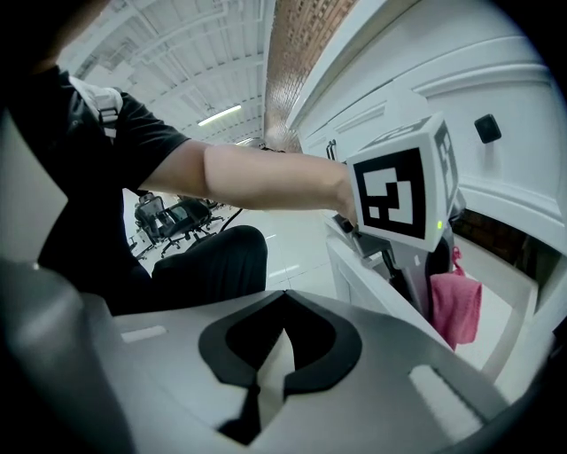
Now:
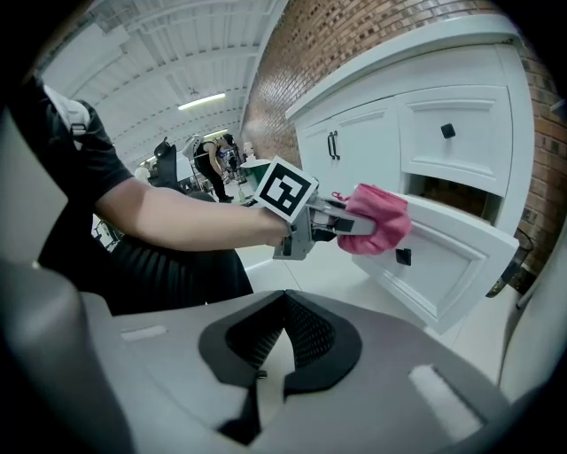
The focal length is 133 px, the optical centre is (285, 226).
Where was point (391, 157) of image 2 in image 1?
hidden
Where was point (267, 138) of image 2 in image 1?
[286, 145]
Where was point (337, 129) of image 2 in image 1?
[335, 136]
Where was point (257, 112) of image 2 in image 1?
[274, 119]
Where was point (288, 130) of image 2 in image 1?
hidden
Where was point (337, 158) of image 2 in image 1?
hidden
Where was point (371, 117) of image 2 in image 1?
[370, 117]
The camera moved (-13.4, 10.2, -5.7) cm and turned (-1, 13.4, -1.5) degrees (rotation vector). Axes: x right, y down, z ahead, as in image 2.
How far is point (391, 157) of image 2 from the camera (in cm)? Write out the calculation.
Same point in image 1: hidden, so can't triangulate
Depth ≈ 32.3 cm
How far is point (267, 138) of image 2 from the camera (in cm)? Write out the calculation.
Same point in image 1: (286, 145)
Lens distortion: too large to triangulate
Depth ≈ 260.5 cm
